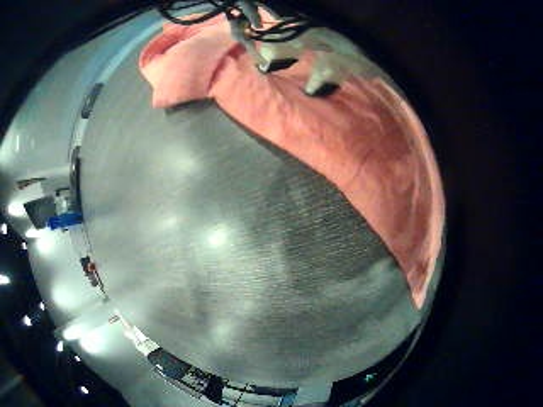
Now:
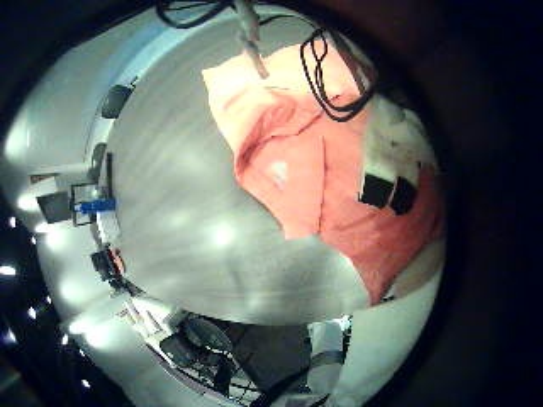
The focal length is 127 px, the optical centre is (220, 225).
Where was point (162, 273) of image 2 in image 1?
[124, 304]
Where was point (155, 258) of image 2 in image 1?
[115, 287]
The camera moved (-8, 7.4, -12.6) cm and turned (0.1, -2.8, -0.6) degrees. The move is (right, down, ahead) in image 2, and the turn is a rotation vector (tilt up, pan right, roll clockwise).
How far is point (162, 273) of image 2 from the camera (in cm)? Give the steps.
In image 1: (124, 304)
Lens distortion: too large to triangulate
Depth by eye ~ 46.4 cm
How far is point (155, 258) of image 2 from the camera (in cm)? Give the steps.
In image 1: (115, 287)
Lens distortion: too large to triangulate
Depth by eye ~ 46.5 cm
